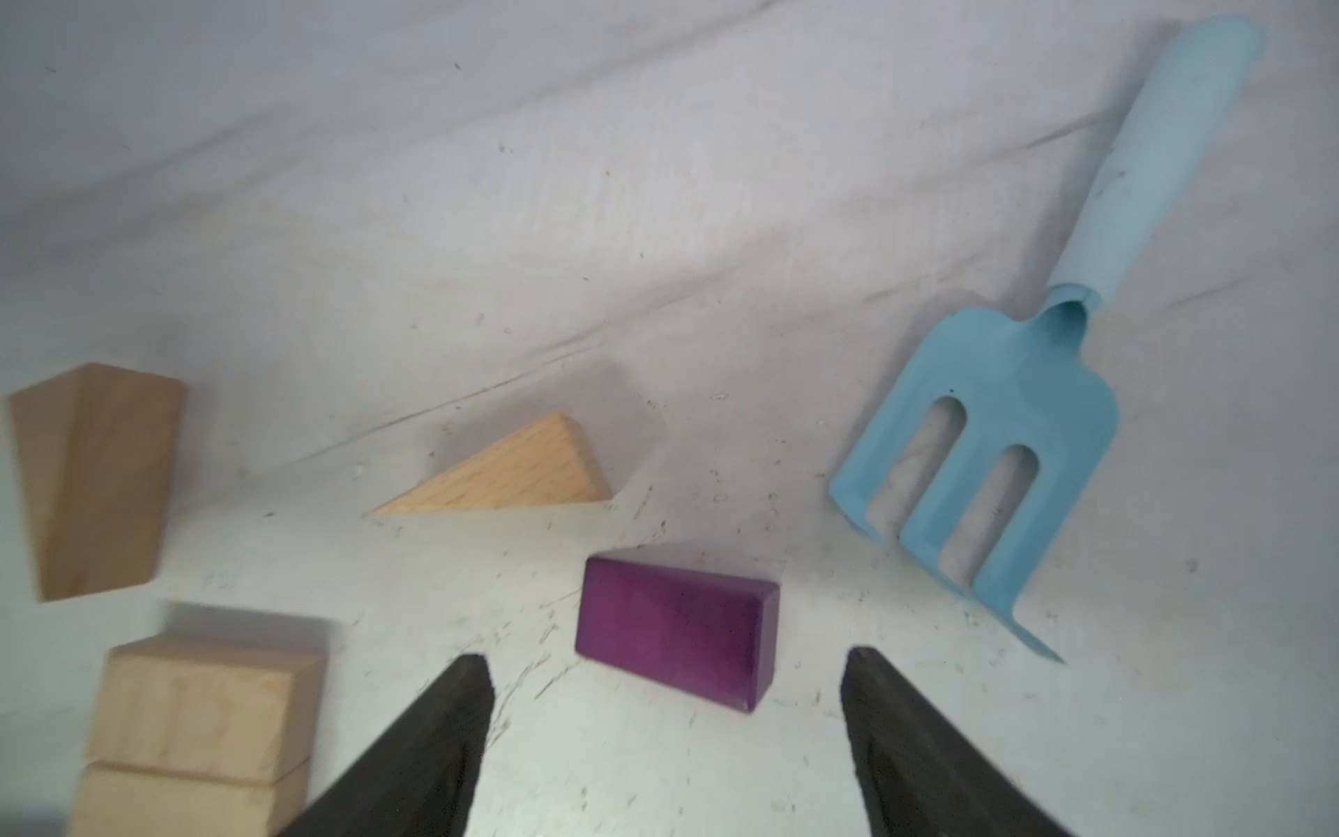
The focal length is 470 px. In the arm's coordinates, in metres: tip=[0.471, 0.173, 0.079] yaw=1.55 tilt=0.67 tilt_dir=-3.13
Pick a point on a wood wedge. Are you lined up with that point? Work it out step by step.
Wood wedge: at (506, 472)
Where the gripper would land if lowered vertically: (668, 628)
Gap right in the picture ≈ -0.051 m
Gap up in the picture ≈ 0.043 m
Picture right, in the arm's axes = (cos(yaw), sin(yaw)) = (cos(1.55), sin(1.55)) = (0.021, 1.000)
Picture up, in the arm's axes = (-sin(yaw), cos(yaw)) = (-1.000, 0.021)
Move = gap right × picture right + gap up × picture up = -0.051 × (0.021, 1.000) + 0.043 × (-1.000, 0.021) = (-0.044, -0.050) m
Target = tip + move = (0.471, 0.173) + (-0.044, -0.050) = (0.427, 0.123) m
Distance to move = √((-0.044)² + (-0.050)²) = 0.067 m
Lined up (within 0.02 m)? 0.067 ≥ 0.02, so no
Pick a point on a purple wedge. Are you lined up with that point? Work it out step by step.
Purple wedge: at (673, 639)
Where the gripper would land if lowered vertically: (668, 628)
Gap right in the picture ≈ 0.002 m
Gap up in the picture ≈ -0.003 m
Picture right, in the arm's axes = (cos(yaw), sin(yaw)) = (cos(1.55), sin(1.55)) = (0.021, 1.000)
Picture up, in the arm's axes = (-sin(yaw), cos(yaw)) = (-1.000, 0.021)
Move = gap right × picture right + gap up × picture up = 0.002 × (0.021, 1.000) + (-0.003) × (-1.000, 0.021) = (0.003, 0.002) m
Target = tip + move = (0.471, 0.173) + (0.003, 0.002) = (0.474, 0.175) m
Distance to move = √(0.003² + 0.002²) = 0.004 m
Lined up (within 0.02 m)? 0.004 < 0.02, so yes
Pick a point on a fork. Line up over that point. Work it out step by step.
Fork: at (977, 450)
Where the gripper would land if lowered vertically: (668, 628)
Gap right in the picture ≈ 0.101 m
Gap up in the picture ≈ 0.051 m
Picture right, in the arm's axes = (cos(yaw), sin(yaw)) = (cos(1.55), sin(1.55)) = (0.021, 1.000)
Picture up, in the arm's axes = (-sin(yaw), cos(yaw)) = (-1.000, 0.021)
Move = gap right × picture right + gap up × picture up = 0.101 × (0.021, 1.000) + 0.051 × (-1.000, 0.021) = (-0.049, 0.102) m
Target = tip + move = (0.471, 0.173) + (-0.049, 0.102) = (0.422, 0.275) m
Distance to move = √((-0.049)² + 0.102²) = 0.113 m
Lined up before moving (within 0.02 m)? 0.113 ≥ 0.02, so no
